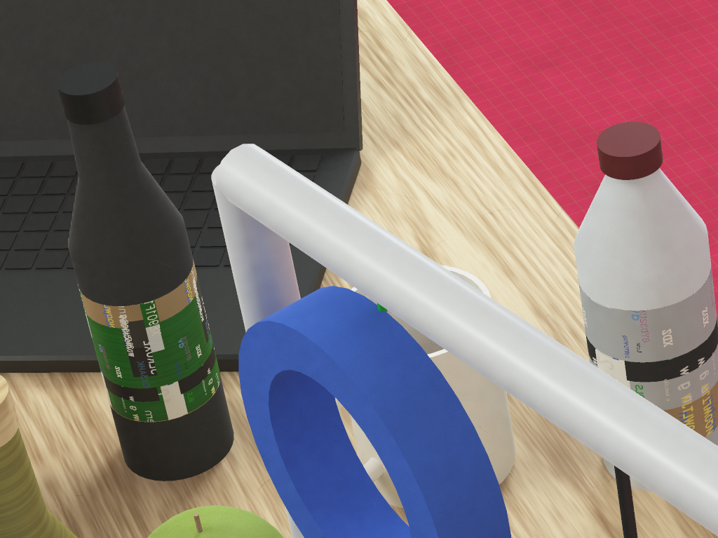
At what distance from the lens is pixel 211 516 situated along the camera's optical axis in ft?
4.36

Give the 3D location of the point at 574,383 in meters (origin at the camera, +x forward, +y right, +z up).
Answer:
(0.750, 0.057, -0.031)

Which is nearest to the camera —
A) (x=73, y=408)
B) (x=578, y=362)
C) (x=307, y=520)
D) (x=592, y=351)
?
(x=578, y=362)

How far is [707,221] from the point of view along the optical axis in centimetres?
280.3

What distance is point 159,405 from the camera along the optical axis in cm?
144.7

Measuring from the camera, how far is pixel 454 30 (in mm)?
3180

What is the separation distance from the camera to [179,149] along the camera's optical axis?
5.624 feet

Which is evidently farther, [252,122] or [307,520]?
[252,122]

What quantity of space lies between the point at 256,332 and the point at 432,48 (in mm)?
2310

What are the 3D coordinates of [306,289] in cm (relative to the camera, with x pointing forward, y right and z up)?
(157.6, -2.9, -1.2)

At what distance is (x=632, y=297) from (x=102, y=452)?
326 mm

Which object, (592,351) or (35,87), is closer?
(592,351)

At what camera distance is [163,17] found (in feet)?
5.60

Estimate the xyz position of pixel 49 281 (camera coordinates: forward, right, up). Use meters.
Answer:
(1.622, -0.178, -0.007)

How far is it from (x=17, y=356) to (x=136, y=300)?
181mm

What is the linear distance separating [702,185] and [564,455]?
1443 millimetres

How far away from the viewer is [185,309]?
1426 mm

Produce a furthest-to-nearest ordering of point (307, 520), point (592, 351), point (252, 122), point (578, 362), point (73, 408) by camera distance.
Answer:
point (252, 122) → point (73, 408) → point (592, 351) → point (307, 520) → point (578, 362)

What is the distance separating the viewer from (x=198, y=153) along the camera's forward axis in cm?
171.0

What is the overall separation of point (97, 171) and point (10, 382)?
0.749ft

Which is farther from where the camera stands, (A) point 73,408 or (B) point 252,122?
(B) point 252,122

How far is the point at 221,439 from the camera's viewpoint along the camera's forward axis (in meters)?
1.48

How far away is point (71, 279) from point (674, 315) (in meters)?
0.42
